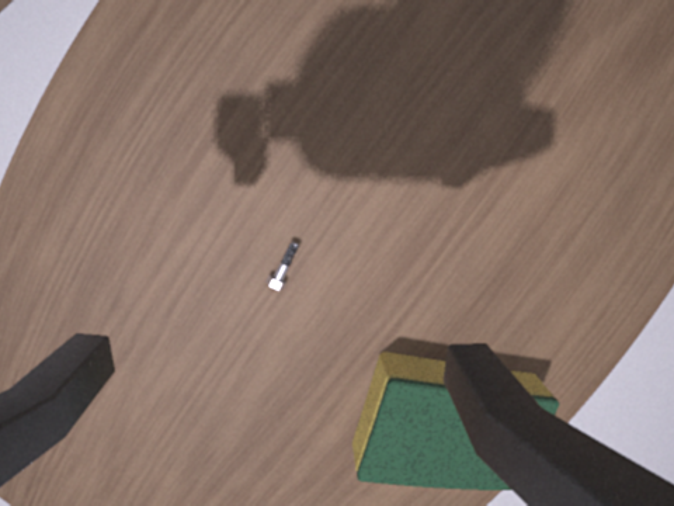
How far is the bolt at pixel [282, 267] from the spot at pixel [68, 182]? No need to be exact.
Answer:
Around 5 inches, point to point.
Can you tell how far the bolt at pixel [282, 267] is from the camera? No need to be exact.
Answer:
Somewhere near 8 inches.
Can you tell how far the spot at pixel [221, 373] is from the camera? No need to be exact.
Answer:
I'd say 9 inches.
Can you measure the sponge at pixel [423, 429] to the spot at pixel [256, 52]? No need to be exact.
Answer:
About 8 inches.
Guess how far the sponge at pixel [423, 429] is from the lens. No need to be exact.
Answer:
Roughly 8 inches.
